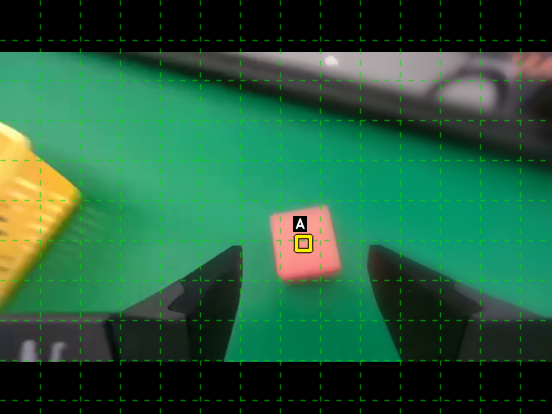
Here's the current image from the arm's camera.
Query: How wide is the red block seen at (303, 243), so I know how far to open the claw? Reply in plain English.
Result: Maybe 30 mm.
